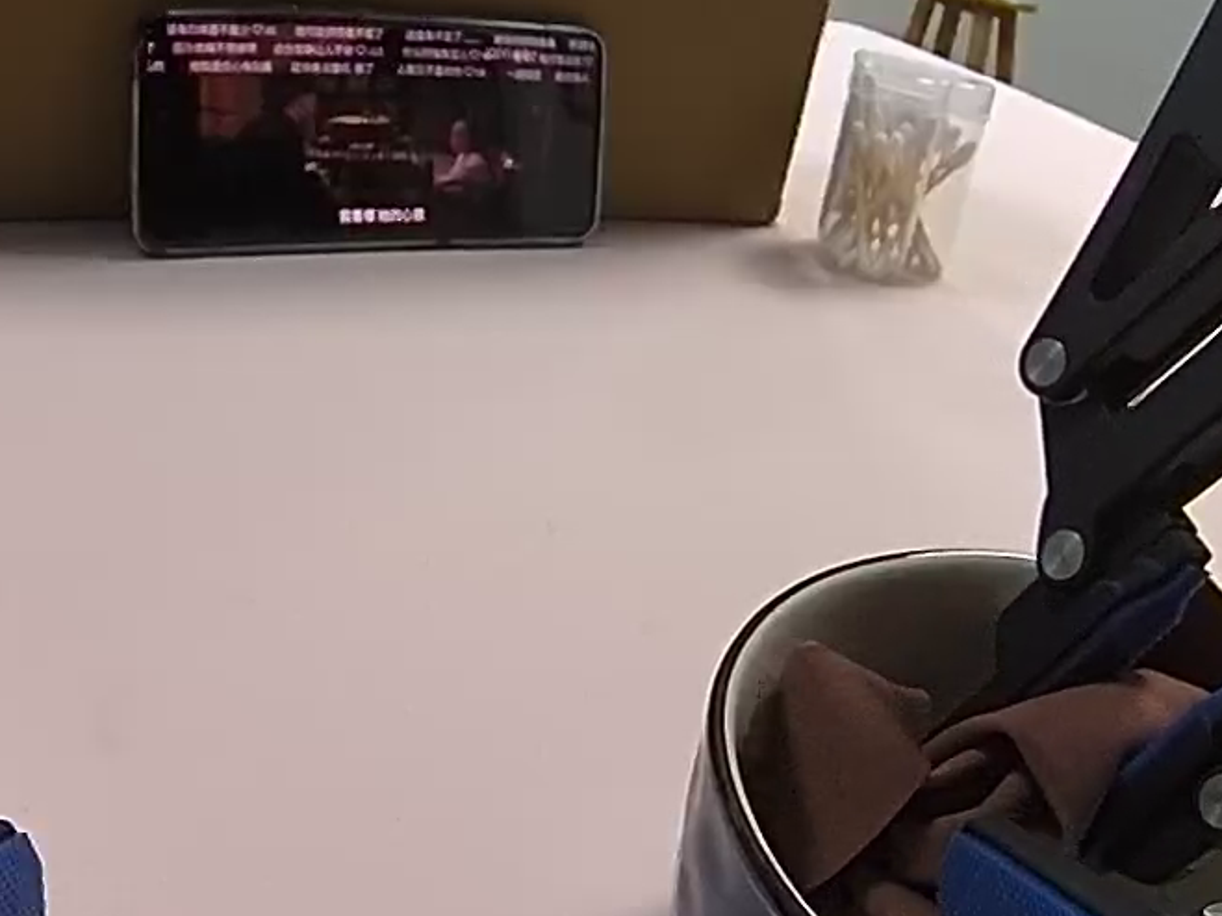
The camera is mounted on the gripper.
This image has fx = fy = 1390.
Q1. If this photo were printed and then turned round through a half circle, which side would the lit phone located at [366, 132] be on, right or left?
A1. right

Q2. The cloth located at [863, 755] would fall on which page of a book spread, left or right, if the image is printed mirrored?
A2. left

